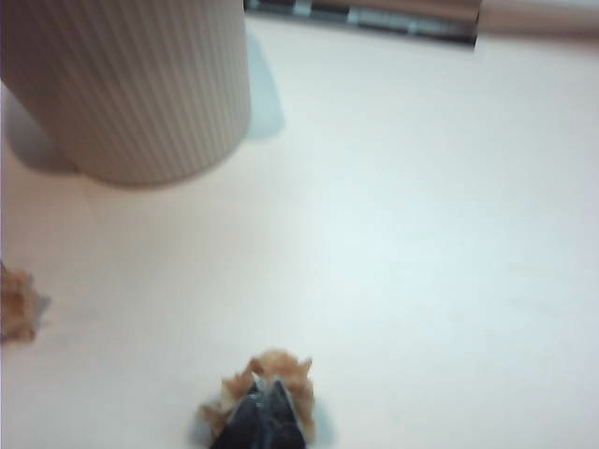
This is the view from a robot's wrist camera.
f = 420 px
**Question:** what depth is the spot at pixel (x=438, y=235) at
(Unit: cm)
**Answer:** 36.5cm or so.

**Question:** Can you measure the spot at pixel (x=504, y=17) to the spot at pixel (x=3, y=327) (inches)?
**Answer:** I get 25.0in.

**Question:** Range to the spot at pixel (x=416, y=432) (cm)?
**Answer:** Close to 27.8cm.

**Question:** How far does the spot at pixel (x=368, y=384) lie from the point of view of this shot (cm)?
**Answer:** 29.6cm from the camera.

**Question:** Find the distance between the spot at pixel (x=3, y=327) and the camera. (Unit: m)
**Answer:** Depth: 0.303m.

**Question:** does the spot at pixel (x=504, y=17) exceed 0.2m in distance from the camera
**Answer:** Yes

